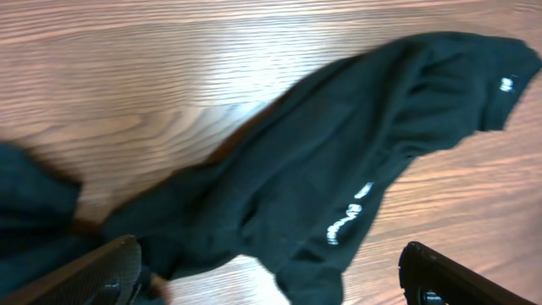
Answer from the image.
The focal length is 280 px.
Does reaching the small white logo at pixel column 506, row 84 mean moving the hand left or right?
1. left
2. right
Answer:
2. right
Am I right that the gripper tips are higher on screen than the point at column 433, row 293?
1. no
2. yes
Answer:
2. yes
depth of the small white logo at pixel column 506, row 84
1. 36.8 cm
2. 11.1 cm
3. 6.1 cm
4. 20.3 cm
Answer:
1. 36.8 cm
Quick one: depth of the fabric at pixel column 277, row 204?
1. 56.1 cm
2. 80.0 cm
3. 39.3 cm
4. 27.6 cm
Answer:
4. 27.6 cm
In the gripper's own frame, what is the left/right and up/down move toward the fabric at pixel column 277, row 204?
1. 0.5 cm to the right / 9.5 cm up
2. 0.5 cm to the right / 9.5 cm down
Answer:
2. 0.5 cm to the right / 9.5 cm down
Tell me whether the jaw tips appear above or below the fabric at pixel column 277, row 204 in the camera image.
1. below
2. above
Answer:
1. below
